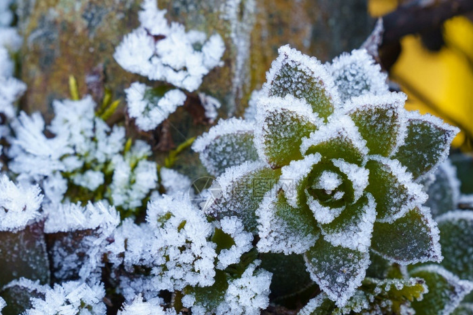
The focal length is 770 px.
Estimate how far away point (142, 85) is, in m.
0.202
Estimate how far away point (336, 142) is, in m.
0.163
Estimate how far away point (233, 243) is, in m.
0.173
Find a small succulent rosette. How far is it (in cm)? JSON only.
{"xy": [330, 168], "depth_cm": 16.5}
